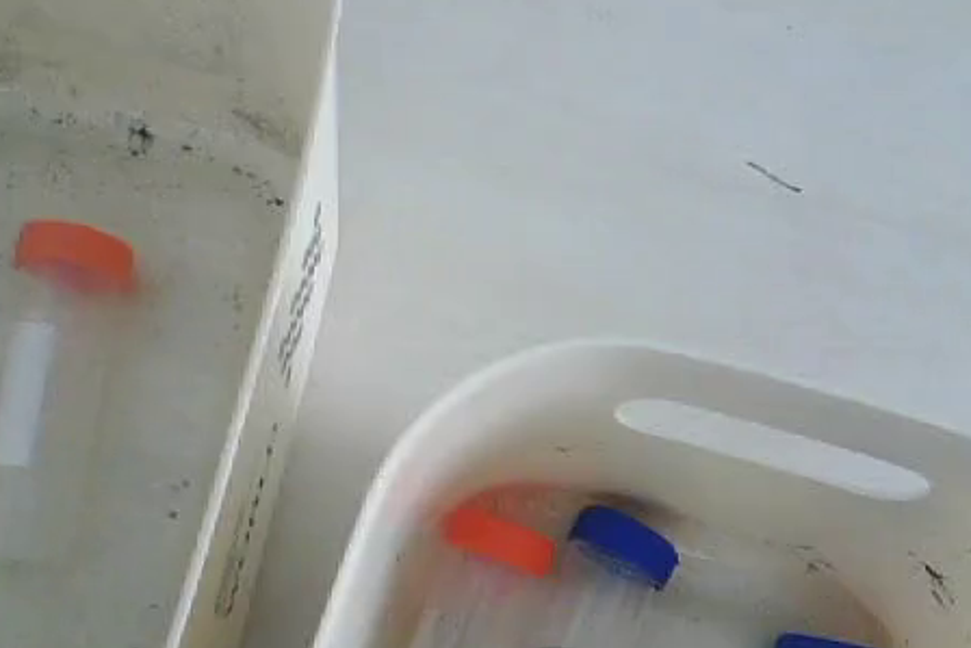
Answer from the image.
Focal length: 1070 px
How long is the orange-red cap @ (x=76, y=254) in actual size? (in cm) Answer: around 4.0 cm
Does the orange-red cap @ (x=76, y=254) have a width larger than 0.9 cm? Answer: yes
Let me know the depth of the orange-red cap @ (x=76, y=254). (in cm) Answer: around 36.1 cm
